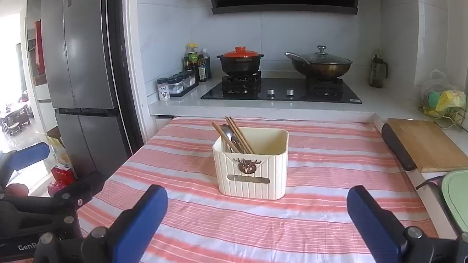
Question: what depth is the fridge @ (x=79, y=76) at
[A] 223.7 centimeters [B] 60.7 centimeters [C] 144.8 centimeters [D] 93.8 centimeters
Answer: D

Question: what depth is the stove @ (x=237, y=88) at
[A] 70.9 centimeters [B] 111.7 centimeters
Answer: B

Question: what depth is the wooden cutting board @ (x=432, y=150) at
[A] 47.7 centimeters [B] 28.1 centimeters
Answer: A

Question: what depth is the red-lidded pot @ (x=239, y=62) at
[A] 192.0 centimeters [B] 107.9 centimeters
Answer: B

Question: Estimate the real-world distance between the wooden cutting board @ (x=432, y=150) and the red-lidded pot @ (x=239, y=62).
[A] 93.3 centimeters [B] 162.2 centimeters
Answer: A

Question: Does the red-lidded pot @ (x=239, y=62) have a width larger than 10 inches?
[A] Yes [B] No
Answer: B

